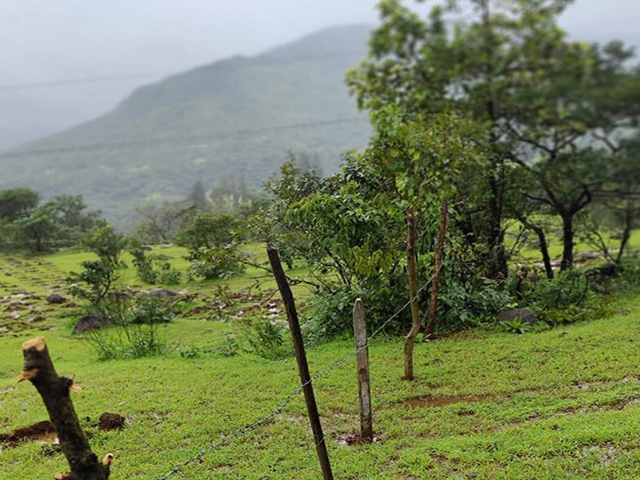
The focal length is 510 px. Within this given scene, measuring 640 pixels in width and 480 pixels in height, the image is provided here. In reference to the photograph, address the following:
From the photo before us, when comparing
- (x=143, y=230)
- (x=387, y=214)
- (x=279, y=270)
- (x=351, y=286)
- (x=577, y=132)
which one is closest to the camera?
(x=279, y=270)

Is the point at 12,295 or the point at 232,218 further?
the point at 12,295

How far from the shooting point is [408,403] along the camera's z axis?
18.9 ft

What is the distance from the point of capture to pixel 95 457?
2509 millimetres

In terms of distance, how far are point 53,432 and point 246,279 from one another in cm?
327

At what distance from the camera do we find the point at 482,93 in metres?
12.6

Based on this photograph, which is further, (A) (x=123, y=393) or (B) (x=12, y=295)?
(B) (x=12, y=295)

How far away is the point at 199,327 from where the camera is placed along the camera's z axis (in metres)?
9.45

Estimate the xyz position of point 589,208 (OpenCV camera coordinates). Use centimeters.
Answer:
(700, -81, 1357)

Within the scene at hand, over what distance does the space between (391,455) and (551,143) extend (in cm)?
1138

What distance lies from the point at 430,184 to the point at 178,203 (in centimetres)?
509

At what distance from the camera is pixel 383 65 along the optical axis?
13.0 meters

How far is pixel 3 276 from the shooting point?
10.4 metres

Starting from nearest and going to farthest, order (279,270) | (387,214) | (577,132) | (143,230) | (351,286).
1. (279,270)
2. (387,214)
3. (351,286)
4. (143,230)
5. (577,132)

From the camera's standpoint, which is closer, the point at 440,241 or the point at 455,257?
the point at 440,241

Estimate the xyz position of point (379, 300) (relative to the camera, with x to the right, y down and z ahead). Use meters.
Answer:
(0.93, 0.95, 8.05)

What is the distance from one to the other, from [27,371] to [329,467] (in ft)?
7.94

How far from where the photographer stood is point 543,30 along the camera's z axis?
41.6 feet

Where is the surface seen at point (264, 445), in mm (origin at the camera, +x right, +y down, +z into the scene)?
(-554, 2028, 5014)

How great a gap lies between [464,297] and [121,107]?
164 ft

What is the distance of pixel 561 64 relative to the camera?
42.8 feet

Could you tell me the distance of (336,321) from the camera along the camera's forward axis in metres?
8.18

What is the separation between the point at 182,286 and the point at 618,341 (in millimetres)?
7307
